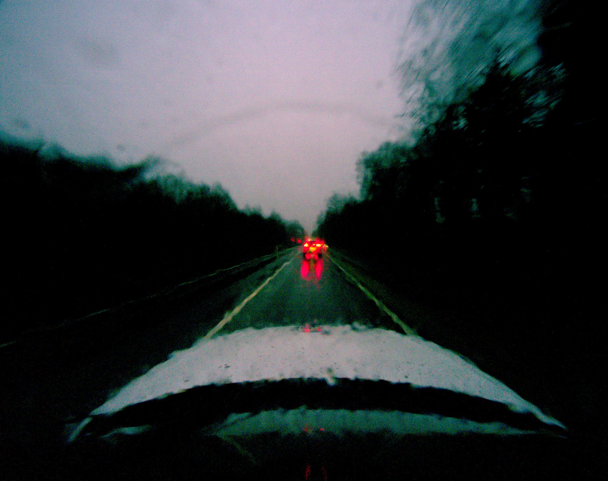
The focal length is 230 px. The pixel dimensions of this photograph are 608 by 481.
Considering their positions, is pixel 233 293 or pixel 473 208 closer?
pixel 233 293

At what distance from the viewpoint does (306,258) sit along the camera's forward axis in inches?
789

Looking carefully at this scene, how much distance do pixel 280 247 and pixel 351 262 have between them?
2388 cm

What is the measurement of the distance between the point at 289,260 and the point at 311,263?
349cm

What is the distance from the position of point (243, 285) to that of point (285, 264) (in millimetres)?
7287

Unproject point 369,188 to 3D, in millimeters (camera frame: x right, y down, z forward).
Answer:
(5761, -4715, 21477)

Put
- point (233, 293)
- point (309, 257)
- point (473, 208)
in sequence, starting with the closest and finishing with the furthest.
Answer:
point (233, 293)
point (473, 208)
point (309, 257)

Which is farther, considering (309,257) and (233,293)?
(309,257)

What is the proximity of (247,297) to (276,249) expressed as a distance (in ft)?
107

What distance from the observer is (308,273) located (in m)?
19.9

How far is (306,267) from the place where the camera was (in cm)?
1994

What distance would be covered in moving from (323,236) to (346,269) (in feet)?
28.7

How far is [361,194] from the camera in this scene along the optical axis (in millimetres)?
34057

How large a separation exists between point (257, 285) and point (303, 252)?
1261cm

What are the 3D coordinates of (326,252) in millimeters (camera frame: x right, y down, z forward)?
(1599, 1180, 19994)

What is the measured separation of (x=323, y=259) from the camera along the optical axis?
1996 cm

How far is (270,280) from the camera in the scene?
905 cm

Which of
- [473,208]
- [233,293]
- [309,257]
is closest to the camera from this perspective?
[233,293]

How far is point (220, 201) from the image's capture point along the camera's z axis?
134 feet

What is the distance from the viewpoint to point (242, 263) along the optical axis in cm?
1650

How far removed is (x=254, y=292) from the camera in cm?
668

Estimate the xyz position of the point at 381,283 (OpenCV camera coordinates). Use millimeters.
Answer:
(2580, 1564, 8064)
